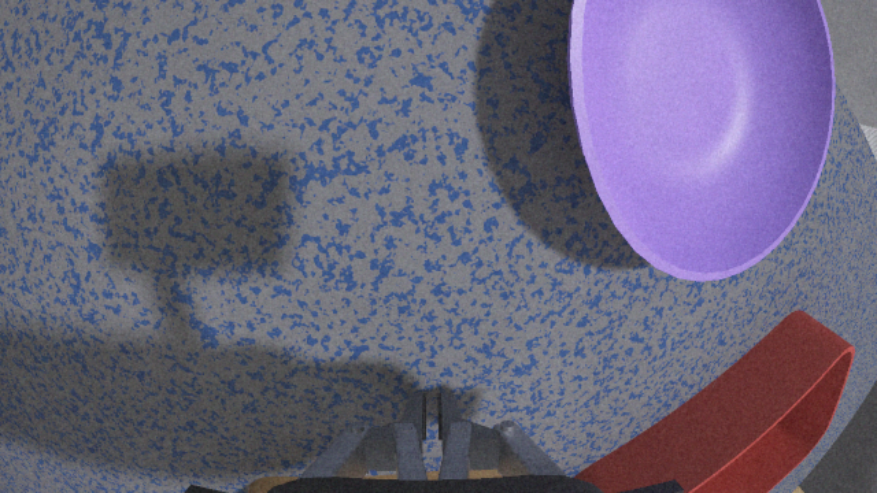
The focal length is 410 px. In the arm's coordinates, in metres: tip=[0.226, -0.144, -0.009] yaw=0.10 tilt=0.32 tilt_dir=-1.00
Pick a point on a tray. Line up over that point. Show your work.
Tray: pixel (742, 419)
Spot straight below the gripper: (429, 396)
Offset right in the picture ≈ 0.163 m
Offset up in the picture ≈ -0.032 m
Picture right, in the arm's axes = (cos(yaw), sin(yaw)) = (cos(0.10), sin(0.10)) = (0.995, 0.100)
Picture up, in the arm's axes = (-sin(yaw), cos(yaw)) = (-0.100, 0.995)
Move = offset right × picture right + offset up × picture up = 0.163 × (0.995, 0.100) + (-0.032) × (-0.100, 0.995) = (0.165, -0.016) m
New position = tip + move = (0.226, -0.144) + (0.165, -0.016) = (0.391, -0.160) m
Length of the move = √(0.165² + (-0.016)²) = 0.166 m
Lined up already (within 0.02 m)? 0.166 ≥ 0.02, so no
